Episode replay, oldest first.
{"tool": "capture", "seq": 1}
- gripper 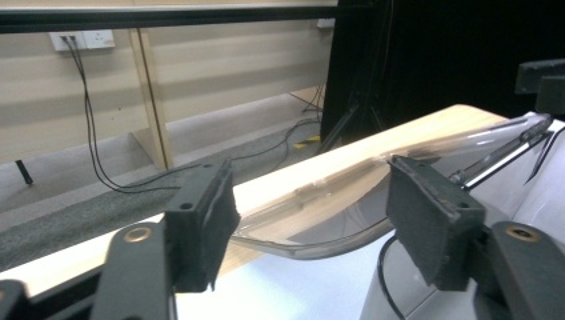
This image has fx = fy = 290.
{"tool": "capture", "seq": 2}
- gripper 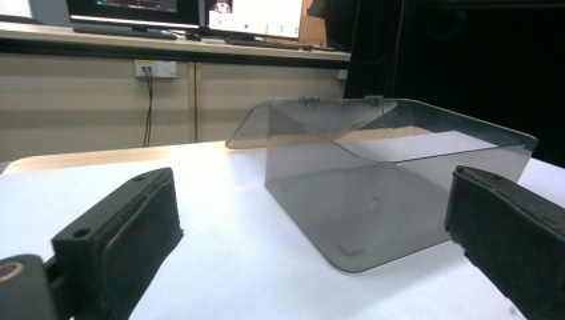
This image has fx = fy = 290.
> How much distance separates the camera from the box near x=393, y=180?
0.203 metres
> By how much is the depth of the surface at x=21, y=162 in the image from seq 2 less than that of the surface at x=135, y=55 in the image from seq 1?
0.688 metres
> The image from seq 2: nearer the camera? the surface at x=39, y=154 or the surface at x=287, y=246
the surface at x=287, y=246
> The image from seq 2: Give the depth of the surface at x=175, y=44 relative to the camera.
1.269 metres
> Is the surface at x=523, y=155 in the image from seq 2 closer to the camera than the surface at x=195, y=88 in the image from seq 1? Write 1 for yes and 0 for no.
1
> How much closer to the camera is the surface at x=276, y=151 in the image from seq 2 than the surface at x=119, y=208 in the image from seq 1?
0.905 metres
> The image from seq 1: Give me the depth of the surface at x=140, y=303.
0.050 metres
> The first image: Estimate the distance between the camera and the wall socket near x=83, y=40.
0.929 metres
